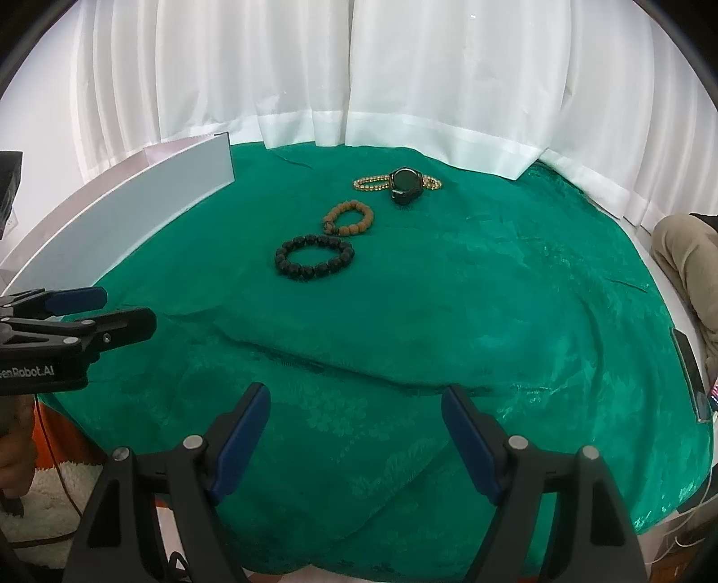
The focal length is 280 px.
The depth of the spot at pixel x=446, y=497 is 117mm.
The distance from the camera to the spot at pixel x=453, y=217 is 318mm.
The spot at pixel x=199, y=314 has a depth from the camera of 203mm.
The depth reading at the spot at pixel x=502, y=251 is 272mm.
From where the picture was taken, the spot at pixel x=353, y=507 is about 115mm away.
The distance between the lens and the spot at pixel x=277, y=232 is 296mm.
